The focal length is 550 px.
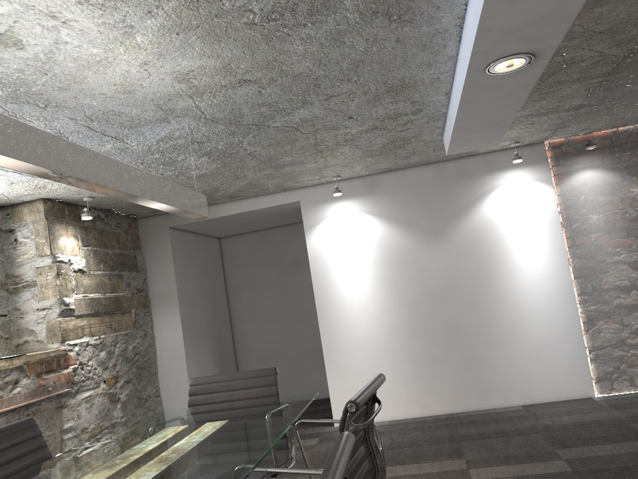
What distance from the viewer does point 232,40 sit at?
208cm

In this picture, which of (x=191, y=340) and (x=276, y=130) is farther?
(x=191, y=340)

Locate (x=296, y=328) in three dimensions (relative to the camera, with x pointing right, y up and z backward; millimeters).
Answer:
(-262, -1021, -6354)

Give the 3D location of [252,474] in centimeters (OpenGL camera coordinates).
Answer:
(-28, -98, -230)

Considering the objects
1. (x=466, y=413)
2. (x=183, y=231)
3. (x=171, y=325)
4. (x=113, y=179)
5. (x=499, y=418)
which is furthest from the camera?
(x=183, y=231)

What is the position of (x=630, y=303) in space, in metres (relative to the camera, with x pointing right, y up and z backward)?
(1.92, -0.39, -3.41)

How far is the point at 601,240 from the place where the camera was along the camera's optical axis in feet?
12.2

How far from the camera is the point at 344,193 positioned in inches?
196

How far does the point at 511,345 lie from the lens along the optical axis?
4644mm

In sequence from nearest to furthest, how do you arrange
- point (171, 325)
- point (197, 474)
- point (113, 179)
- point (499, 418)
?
point (197, 474)
point (113, 179)
point (499, 418)
point (171, 325)

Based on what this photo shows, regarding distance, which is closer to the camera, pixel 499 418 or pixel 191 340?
pixel 499 418

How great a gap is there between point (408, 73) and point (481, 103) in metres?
0.47

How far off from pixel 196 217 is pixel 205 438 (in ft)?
3.67

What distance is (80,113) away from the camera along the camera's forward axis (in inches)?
100

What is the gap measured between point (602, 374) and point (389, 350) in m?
1.67

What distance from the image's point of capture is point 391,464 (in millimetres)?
3598

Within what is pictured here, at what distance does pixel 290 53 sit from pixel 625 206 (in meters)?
2.21

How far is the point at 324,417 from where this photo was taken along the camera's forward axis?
17.3ft

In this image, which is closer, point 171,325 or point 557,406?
point 557,406

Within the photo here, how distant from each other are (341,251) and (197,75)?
111 inches

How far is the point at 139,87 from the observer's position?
2.36 meters

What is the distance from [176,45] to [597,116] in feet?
8.66

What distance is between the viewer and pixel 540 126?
13.7ft
